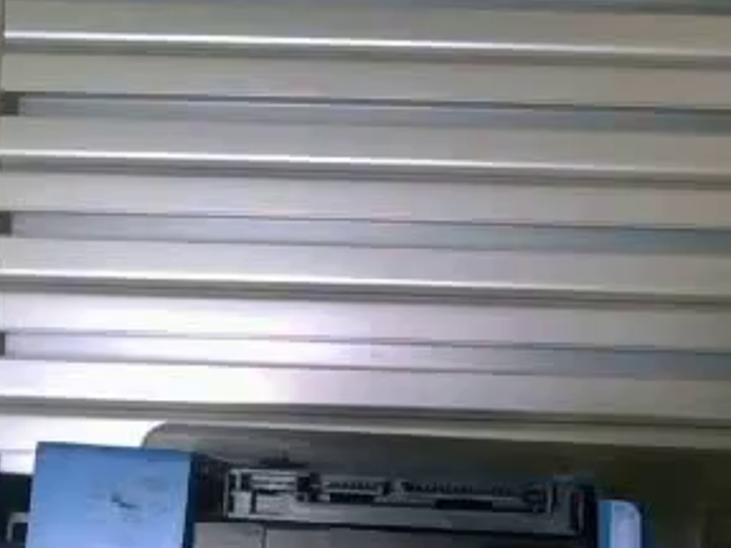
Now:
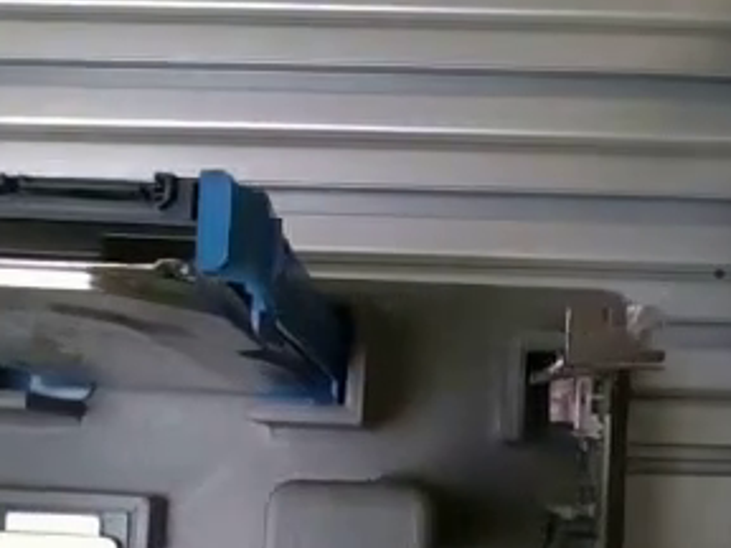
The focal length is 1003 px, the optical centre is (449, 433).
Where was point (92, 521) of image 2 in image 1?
out of view
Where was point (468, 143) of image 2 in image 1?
[658, 303]
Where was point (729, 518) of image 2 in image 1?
out of view
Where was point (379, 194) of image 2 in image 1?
[570, 354]
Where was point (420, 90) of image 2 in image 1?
[609, 249]
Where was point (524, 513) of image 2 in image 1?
out of view
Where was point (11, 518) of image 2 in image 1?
out of view
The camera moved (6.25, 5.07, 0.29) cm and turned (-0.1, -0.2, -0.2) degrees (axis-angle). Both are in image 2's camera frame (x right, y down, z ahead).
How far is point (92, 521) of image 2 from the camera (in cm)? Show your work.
Same point in image 1: out of view, so can't triangulate
Depth ≈ 29.9 cm
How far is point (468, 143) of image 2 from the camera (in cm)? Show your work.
Same point in image 1: (658, 303)
Lens distortion: small
Without the rotation = (658, 303) rotated by (0.1, 0.2, 0.2) degrees = (662, 302)
Disparity in x = 662 - 468 = 194 px
Pixels from centre = 662 - 449 = 213 px
Depth = (focal length × move right - pixels from centre × move ahead) / disparity = (1003 × 6.25 - 213 × 0.29) / 194 = (6268.75 - 61.77) / 194 = 6206.98 / 194 = 32.0 cm
